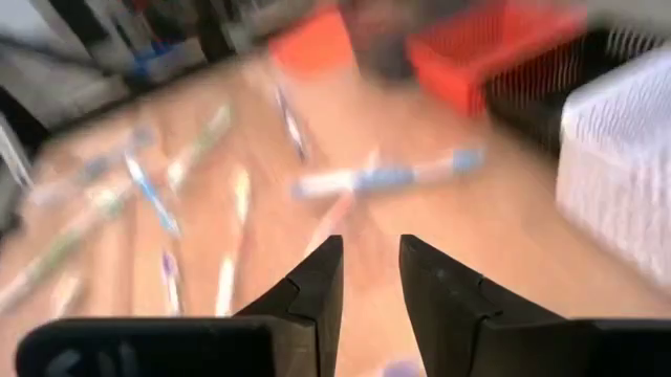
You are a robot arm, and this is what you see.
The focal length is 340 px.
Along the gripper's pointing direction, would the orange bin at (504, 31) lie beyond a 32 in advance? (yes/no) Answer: No.
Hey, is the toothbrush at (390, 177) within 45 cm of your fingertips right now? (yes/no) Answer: Yes.
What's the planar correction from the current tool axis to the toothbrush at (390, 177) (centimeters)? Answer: Right: 4.2 cm / down: 5.1 cm.
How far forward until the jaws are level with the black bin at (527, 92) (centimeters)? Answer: 27.3 cm.
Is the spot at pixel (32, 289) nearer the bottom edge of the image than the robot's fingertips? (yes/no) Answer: Yes.
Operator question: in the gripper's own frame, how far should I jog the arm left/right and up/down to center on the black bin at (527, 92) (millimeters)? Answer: Right: 190 mm / up: 27 mm.
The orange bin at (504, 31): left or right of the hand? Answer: Right.
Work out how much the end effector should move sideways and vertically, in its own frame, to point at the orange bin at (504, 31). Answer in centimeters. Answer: Right: 20.2 cm / up: 9.4 cm.
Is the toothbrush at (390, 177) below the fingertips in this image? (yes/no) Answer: No.
